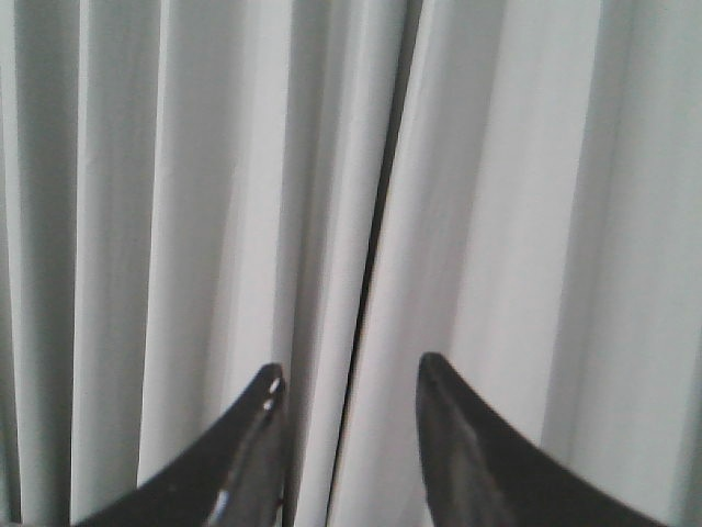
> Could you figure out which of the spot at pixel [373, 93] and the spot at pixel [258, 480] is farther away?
the spot at pixel [373, 93]
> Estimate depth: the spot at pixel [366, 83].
584 millimeters
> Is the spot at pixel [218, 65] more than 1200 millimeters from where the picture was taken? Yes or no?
no
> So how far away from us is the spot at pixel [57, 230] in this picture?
673 millimeters
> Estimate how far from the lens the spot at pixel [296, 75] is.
591 millimeters
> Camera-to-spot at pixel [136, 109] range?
632 millimeters
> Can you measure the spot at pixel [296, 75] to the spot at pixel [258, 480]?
558 millimeters
